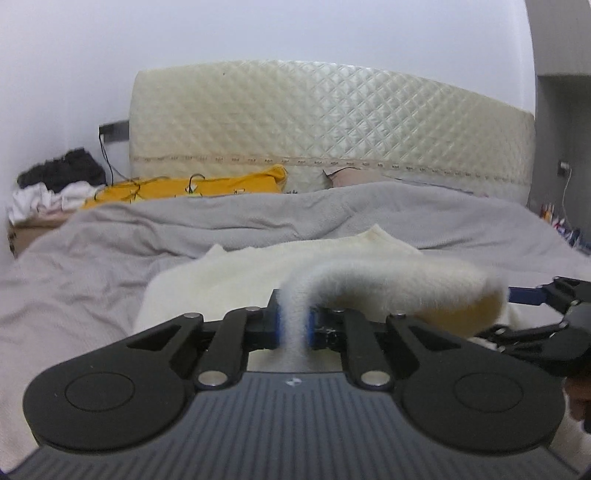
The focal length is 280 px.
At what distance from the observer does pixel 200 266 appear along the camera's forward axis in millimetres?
454

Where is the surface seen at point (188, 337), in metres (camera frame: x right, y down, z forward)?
(-0.032, 0.032, 0.075)

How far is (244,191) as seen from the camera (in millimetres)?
823

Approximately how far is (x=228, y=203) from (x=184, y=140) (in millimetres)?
415

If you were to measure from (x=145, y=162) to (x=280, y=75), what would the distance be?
0.58 m

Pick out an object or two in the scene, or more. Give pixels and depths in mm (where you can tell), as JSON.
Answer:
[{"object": "yellow cloth", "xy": [192, 188]}, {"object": "fuzzy cream sweater", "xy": [236, 280], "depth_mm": 427}, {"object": "quilted cream headboard", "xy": [332, 122], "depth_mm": 889}, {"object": "grey bedspread", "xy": [92, 258], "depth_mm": 458}]

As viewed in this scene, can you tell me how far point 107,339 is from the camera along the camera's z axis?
0.29 m

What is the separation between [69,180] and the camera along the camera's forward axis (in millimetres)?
798

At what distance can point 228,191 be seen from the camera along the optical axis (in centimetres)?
81.8

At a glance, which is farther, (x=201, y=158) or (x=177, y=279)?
(x=201, y=158)

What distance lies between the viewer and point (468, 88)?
872 mm

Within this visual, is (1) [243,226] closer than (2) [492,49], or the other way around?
(1) [243,226]

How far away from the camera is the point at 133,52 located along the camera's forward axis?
0.79 m

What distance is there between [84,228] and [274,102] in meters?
0.70

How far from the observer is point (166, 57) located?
810 mm

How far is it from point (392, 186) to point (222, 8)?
35.53 inches

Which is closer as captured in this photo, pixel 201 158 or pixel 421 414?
pixel 421 414

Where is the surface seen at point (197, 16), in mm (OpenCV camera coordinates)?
(-371, -827, 764)
